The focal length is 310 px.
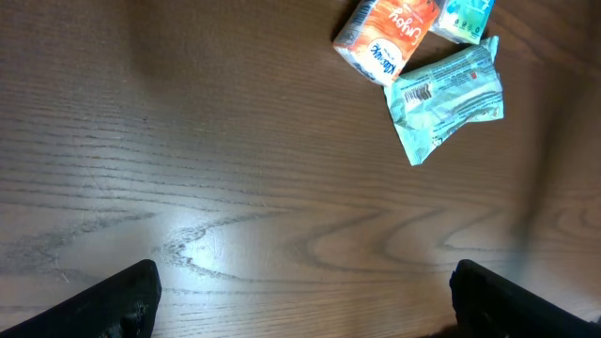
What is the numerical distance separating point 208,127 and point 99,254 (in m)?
0.12

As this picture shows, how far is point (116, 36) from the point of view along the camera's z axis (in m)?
0.18

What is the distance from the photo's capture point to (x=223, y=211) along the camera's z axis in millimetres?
249

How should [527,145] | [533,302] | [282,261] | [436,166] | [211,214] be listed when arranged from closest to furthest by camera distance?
1. [533,302]
2. [211,214]
3. [282,261]
4. [436,166]
5. [527,145]

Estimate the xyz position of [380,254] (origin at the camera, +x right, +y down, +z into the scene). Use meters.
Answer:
(0.087, 0.095, 0.340)

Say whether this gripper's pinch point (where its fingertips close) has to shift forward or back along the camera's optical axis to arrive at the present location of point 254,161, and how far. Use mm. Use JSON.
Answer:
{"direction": "forward", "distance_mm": 151}

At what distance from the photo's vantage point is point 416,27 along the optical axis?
22.5 cm

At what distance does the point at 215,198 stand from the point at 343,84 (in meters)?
0.14

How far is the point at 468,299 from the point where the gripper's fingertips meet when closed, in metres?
0.05

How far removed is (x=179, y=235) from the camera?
242mm

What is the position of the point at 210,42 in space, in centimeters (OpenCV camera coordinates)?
(-6.2, -8.6, 20.5)

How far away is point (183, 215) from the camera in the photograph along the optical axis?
238 mm

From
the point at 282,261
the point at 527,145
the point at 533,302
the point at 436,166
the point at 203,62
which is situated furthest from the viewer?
the point at 527,145

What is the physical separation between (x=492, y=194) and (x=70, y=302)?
17.03 inches

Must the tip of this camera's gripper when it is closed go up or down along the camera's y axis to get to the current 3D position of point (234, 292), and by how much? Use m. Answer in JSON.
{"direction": "down", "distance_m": 0.079}

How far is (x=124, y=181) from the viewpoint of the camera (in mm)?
213

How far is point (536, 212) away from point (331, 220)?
347 millimetres

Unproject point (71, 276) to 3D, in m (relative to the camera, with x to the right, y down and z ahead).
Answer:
(-0.169, 0.078, 0.220)

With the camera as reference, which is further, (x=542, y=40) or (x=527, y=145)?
(x=527, y=145)

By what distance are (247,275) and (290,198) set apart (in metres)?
0.08

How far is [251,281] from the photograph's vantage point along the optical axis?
0.28 m

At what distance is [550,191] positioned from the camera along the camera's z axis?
17.20 inches

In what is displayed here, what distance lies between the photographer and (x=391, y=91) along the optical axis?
0.849 ft

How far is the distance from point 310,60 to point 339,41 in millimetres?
27

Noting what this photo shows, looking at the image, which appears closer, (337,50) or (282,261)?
(337,50)

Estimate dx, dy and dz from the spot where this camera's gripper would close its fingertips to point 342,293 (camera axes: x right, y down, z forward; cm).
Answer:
(4.5, 10.3, 24.1)

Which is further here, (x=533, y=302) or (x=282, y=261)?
(x=282, y=261)
